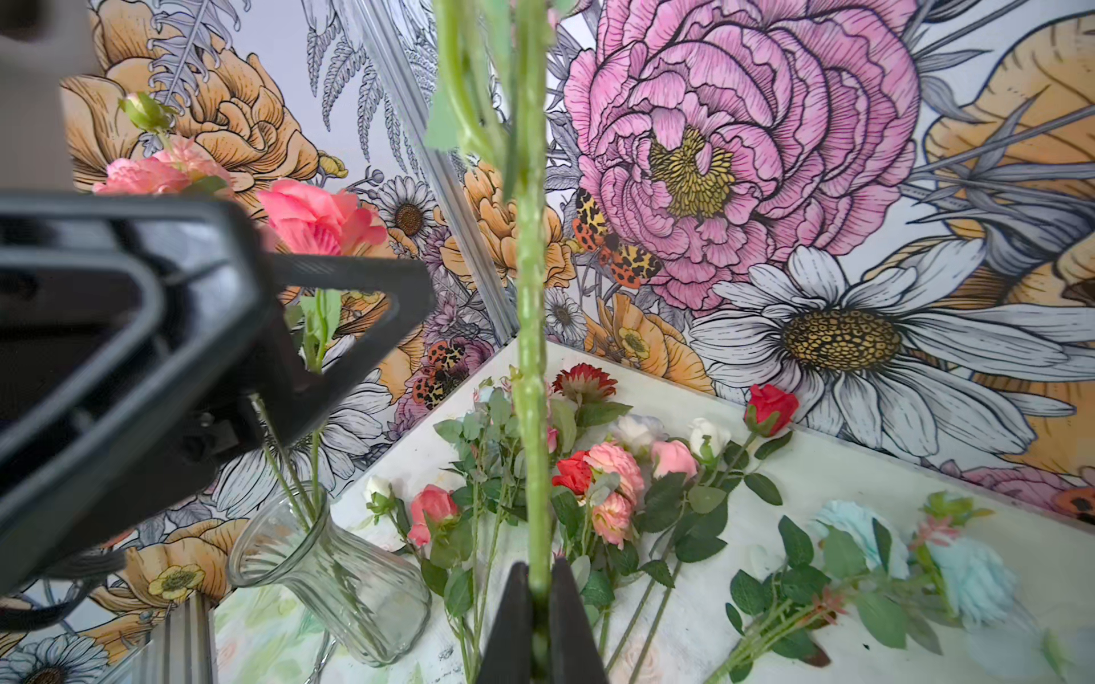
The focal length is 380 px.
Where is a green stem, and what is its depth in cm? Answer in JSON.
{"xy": [648, 642], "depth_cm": 37.9}
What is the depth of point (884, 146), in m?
0.298
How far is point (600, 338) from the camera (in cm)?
72.9
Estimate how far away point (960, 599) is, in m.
0.300
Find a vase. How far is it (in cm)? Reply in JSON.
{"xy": [363, 590], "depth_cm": 40.1}
